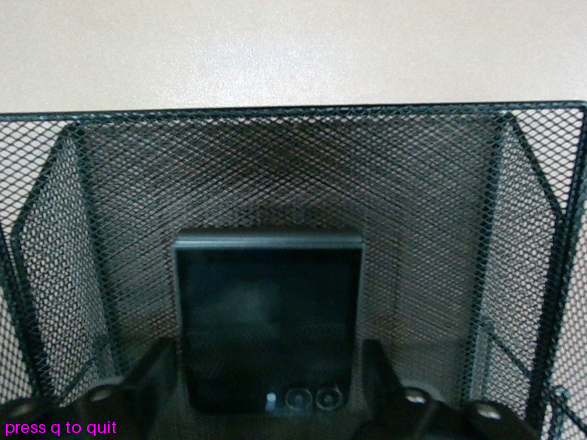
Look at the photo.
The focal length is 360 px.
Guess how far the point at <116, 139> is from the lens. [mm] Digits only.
196
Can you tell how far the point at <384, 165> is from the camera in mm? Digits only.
207
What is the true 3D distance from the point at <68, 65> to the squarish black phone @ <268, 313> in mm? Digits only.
169
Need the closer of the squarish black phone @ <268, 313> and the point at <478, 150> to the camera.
squarish black phone @ <268, 313>
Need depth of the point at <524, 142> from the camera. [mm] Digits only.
185
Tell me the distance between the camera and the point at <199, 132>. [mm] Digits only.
197
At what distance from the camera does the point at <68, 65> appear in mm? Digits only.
189
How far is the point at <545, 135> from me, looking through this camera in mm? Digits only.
169
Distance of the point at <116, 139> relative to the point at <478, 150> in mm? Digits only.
208
